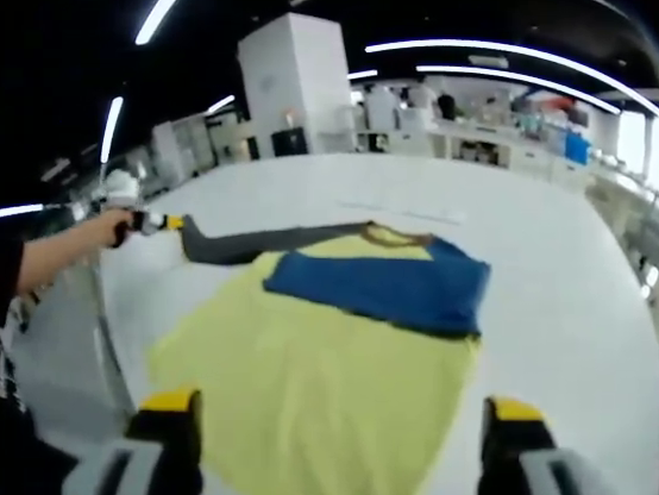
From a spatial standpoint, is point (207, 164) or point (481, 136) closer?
point (481, 136)

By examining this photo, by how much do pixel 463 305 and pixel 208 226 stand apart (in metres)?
0.634

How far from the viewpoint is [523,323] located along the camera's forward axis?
0.713ft

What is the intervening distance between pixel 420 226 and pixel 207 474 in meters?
0.489

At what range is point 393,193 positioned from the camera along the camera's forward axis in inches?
24.22

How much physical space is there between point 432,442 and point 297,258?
30.7cm

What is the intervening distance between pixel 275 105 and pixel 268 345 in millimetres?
3111

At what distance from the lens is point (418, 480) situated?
114 millimetres

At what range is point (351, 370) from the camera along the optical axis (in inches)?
8.53

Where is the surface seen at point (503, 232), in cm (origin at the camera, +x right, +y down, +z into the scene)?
(33.1, -3.9, 39.5)

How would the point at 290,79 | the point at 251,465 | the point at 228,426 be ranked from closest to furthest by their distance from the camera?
the point at 251,465, the point at 228,426, the point at 290,79

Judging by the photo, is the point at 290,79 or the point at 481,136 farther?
the point at 290,79

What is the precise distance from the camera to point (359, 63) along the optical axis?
4747 mm

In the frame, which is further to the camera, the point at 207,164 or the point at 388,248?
the point at 207,164

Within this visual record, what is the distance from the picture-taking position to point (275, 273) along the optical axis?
0.371 metres

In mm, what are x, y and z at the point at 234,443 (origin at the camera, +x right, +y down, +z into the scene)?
(-89, 174, 163)

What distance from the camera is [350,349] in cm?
23.9

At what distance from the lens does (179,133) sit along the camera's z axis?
14.952ft

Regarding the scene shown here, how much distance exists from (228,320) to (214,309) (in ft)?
0.133

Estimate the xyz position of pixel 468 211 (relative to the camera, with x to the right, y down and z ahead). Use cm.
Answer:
(30.1, -8.7, 48.6)

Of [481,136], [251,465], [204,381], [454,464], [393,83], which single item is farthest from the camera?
[393,83]

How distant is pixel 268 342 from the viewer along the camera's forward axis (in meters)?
0.265

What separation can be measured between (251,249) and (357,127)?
245.1 centimetres
